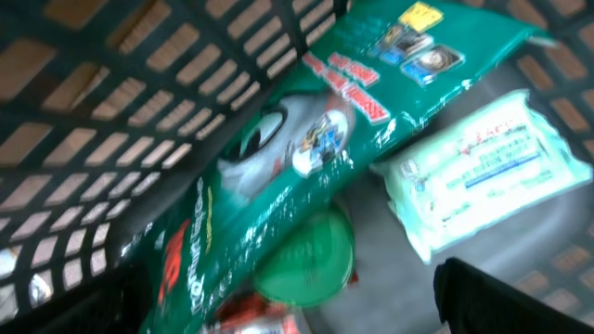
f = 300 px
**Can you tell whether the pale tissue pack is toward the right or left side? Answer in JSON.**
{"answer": "right"}

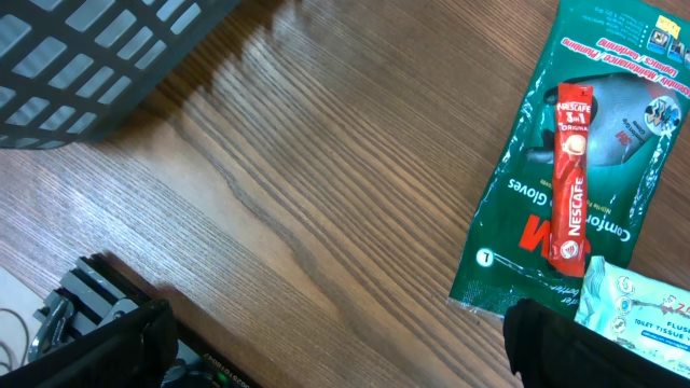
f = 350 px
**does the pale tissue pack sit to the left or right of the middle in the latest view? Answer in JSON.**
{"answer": "right"}

